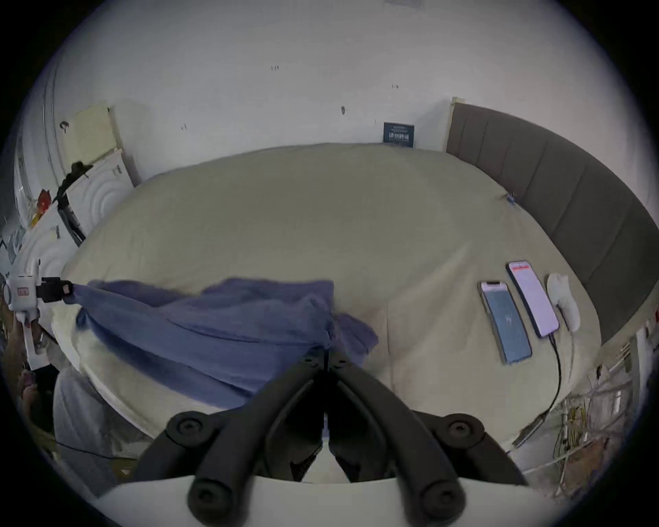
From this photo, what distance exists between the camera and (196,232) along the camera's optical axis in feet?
1.22

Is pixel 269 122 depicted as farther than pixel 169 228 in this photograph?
Yes

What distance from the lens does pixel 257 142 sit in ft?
3.02

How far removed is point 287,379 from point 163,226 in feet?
1.88

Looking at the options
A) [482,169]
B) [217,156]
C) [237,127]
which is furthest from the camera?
[217,156]

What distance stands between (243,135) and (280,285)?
1.06 m

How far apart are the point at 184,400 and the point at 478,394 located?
0.35 m

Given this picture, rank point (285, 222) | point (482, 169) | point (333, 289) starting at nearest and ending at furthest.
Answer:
point (333, 289) < point (285, 222) < point (482, 169)

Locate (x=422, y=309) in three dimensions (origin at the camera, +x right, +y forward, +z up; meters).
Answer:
(0.124, 0.239, -0.061)

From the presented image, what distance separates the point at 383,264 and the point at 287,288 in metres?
0.15

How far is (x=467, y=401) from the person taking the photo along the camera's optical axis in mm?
149

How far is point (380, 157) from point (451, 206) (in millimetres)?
381

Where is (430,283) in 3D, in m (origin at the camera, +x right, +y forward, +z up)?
(0.151, 0.265, -0.029)

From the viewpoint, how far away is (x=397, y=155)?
0.68 metres

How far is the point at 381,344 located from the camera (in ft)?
0.70

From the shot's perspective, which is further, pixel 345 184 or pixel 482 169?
pixel 482 169

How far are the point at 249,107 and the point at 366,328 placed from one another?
1.17 meters

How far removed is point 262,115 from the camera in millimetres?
808

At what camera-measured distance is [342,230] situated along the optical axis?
0.35 m

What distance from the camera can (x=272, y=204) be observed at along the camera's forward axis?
0.43 meters

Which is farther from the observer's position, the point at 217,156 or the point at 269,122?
the point at 217,156

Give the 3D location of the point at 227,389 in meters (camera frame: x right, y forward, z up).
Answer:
(-0.107, 0.158, -0.132)

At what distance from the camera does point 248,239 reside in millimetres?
343
